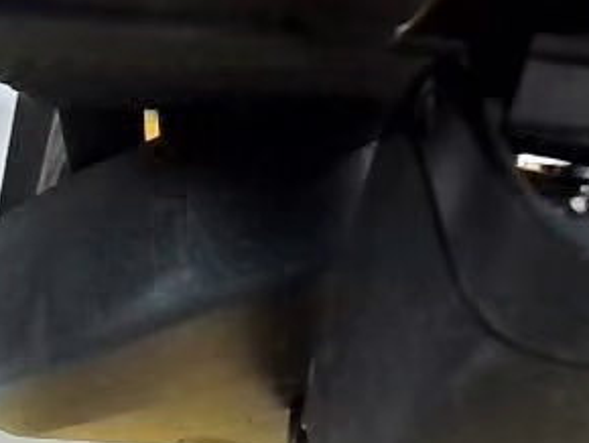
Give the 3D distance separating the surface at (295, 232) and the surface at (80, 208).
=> 40 mm.
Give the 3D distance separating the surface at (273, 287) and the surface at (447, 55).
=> 38 mm.
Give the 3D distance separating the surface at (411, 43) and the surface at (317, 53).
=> 10 mm.
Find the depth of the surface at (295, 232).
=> 87 mm.
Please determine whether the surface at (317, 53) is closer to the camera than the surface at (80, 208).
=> Yep.
